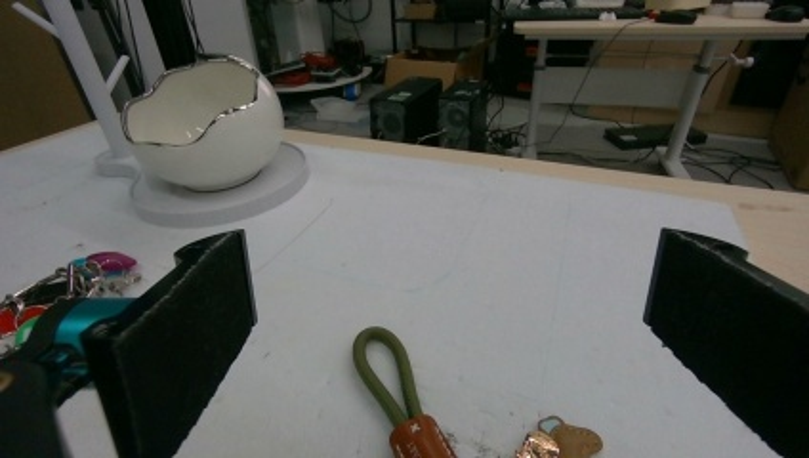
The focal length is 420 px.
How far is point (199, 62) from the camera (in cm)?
39.7
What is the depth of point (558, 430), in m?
0.19
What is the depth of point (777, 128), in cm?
187.5
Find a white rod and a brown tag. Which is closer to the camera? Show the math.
White rod: at (123, 62), depth ≈ 44.8 cm
Brown tag: at (416, 436), depth ≈ 17.9 cm
Comparison: 17.9 < 44.8
Closer: brown tag
